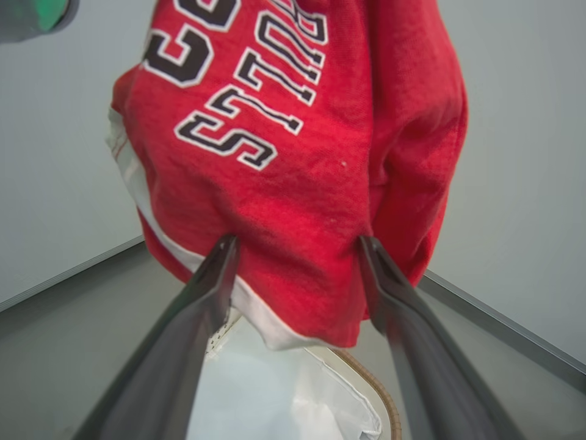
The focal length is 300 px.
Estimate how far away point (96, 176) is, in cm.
48.4
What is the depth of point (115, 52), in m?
0.412
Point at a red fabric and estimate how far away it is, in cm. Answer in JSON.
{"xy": [353, 181], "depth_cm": 10.3}
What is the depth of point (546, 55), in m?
0.391
